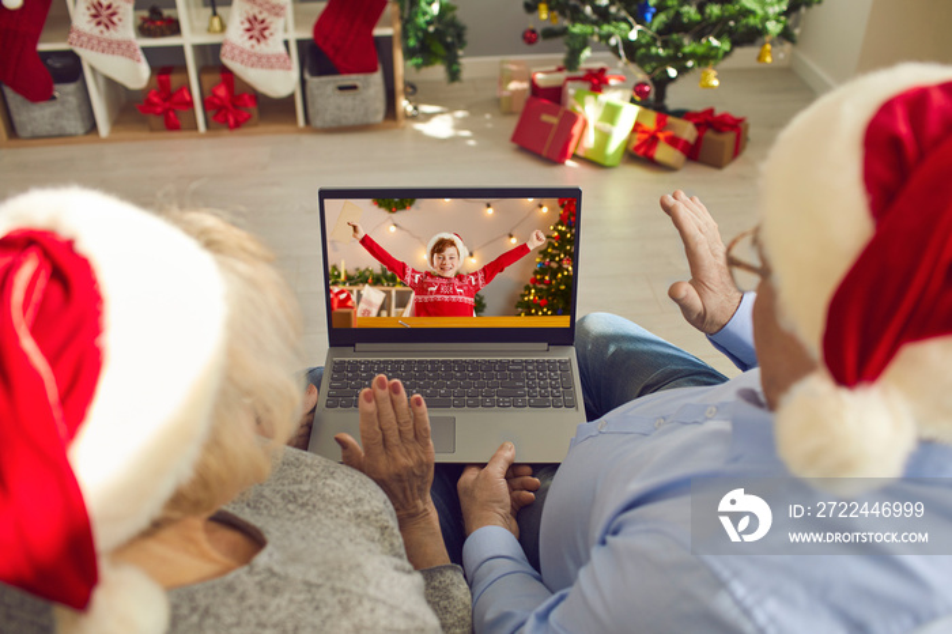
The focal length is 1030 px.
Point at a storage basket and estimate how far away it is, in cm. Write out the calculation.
Position in the image: (343, 97)
Edge pixels: (305, 91), (385, 104)
Span in the image = √((385 − 305)² + (104 − 91)²) = 81 px
Real span ≈ 25.8 cm
Depth = focal length × real span / span in the image = 1030 × 25.8 / 81 = 328.1 cm
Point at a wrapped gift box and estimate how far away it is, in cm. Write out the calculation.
Position in the image: (603, 127)
Edge pixels: (596, 93), (612, 166)
Span in the image = √((612 − 596)² + (166 − 93)²) = 75 px
Real span ≈ 22.4 cm
Depth = focal length × real span / span in the image = 1030 × 22.4 / 75 = 307.6 cm
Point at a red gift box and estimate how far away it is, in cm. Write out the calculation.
Position in the image: (548, 129)
Edge pixels: (520, 119), (577, 140)
Span in the image = √((577 − 520)² + (140 − 119)²) = 61 px
Real span ≈ 18.5 cm
Depth = focal length × real span / span in the image = 1030 × 18.5 / 61 = 312.4 cm
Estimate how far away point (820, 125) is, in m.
1.216
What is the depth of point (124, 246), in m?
1.196
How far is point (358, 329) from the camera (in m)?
1.790
